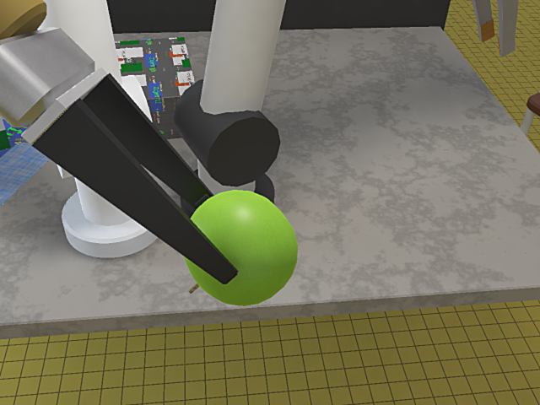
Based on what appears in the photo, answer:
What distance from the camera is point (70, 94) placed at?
0.268 meters

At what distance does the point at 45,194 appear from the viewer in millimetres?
874

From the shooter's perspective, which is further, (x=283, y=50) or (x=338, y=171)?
(x=283, y=50)

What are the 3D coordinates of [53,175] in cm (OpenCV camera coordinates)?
(-33.4, -4.1, 90.8)

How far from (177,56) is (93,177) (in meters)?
0.822

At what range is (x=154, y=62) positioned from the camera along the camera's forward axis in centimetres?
102.8

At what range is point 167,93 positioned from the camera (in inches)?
37.41

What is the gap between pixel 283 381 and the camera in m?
1.493

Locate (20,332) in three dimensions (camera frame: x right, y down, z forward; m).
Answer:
(-0.299, 0.156, 0.706)

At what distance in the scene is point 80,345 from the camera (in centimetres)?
155.9

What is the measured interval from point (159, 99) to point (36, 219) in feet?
0.873

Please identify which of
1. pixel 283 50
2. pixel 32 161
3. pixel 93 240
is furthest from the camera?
pixel 283 50

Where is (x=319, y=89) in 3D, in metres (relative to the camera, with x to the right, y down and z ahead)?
(0.095, -0.217, 1.133)

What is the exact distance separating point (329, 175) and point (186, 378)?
80.7cm

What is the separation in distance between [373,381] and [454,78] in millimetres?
782

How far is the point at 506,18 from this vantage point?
0.865 meters

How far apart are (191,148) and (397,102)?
49.2 cm

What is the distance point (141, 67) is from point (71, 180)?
245 mm

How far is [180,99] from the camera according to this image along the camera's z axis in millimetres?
778

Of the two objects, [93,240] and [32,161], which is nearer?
[93,240]

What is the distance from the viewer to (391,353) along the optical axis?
1566mm

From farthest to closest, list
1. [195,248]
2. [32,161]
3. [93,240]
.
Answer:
[32,161], [93,240], [195,248]
